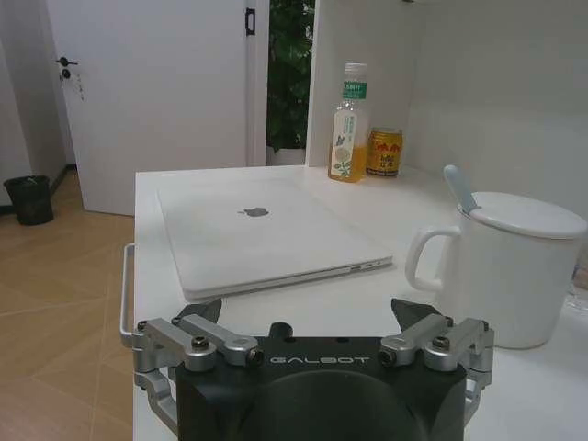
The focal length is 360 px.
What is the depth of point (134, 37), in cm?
193.8
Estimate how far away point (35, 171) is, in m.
2.26
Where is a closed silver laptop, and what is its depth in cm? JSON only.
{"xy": [267, 234], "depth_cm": 40.6}
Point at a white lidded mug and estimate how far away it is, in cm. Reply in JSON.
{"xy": [514, 266], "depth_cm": 24.5}
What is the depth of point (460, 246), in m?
0.27
